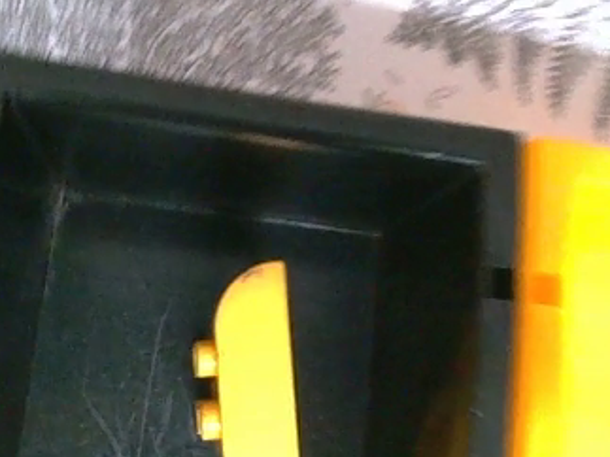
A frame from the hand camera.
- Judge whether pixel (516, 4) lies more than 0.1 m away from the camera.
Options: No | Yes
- Yes
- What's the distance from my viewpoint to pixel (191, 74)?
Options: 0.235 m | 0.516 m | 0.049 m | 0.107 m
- 0.235 m
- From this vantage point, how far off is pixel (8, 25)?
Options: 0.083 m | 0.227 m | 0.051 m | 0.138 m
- 0.227 m
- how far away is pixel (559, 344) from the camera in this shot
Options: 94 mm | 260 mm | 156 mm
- 156 mm
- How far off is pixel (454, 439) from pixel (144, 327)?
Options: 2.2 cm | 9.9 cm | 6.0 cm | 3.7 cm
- 9.9 cm
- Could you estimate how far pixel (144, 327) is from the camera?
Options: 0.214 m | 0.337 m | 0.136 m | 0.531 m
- 0.214 m
